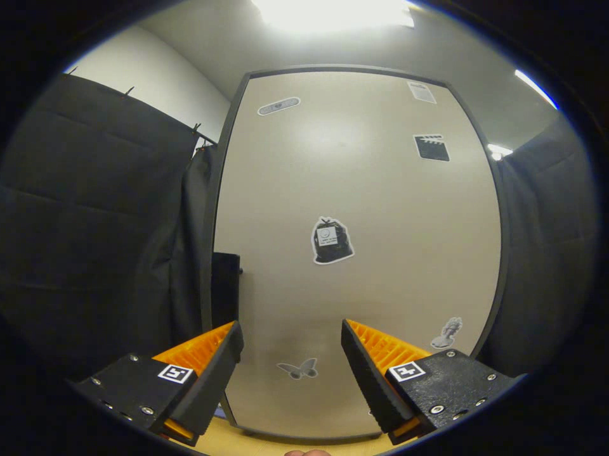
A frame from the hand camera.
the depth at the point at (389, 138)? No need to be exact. 0.21 m.
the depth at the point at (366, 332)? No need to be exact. 0.12 m.
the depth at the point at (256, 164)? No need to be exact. 0.23 m.
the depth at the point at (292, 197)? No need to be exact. 0.22 m.
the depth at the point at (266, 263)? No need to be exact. 0.21 m.
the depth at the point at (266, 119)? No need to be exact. 0.24 m.
